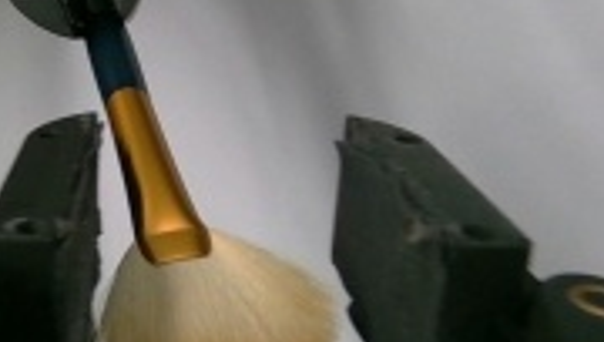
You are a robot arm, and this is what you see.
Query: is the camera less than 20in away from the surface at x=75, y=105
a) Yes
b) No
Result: a) Yes
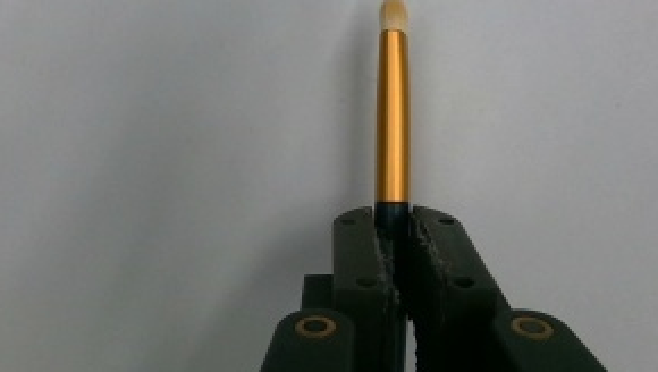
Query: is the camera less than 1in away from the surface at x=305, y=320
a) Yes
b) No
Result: b) No
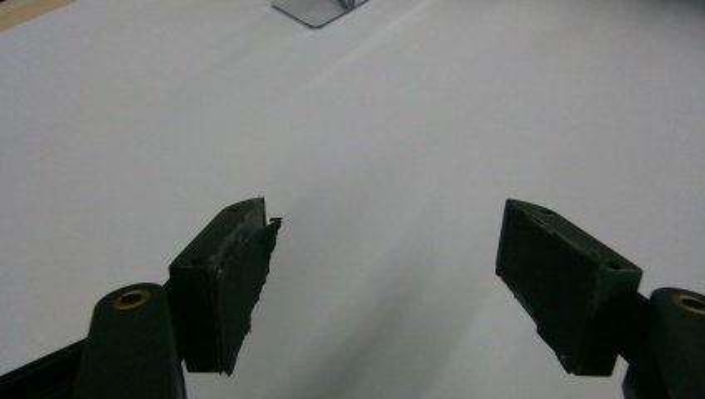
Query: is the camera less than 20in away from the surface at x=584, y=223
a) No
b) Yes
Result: b) Yes
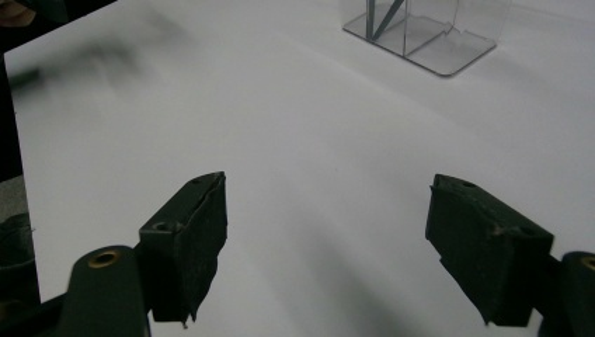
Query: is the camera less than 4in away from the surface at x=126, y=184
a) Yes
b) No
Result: b) No
